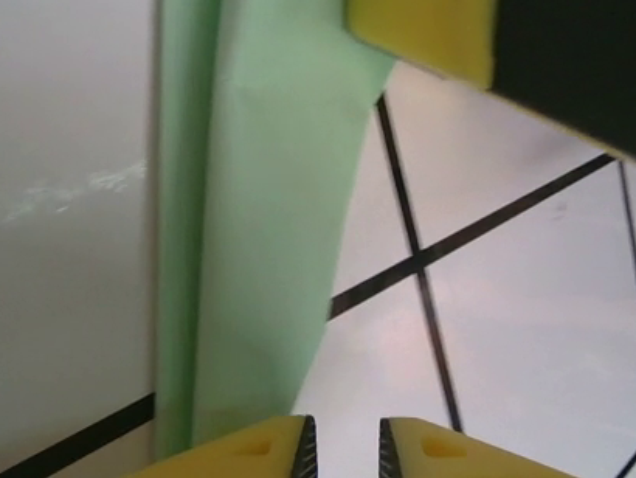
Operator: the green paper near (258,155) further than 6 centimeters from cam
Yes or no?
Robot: Yes.
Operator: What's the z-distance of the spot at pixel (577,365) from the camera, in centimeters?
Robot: 17.9 centimeters.
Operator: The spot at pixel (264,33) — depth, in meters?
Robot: 0.107 meters.
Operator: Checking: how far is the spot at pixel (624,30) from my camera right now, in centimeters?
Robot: 6.8 centimeters.
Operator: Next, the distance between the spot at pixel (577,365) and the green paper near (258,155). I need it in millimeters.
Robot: 124 millimeters.
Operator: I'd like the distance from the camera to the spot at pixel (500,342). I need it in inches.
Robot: 6.1 inches.
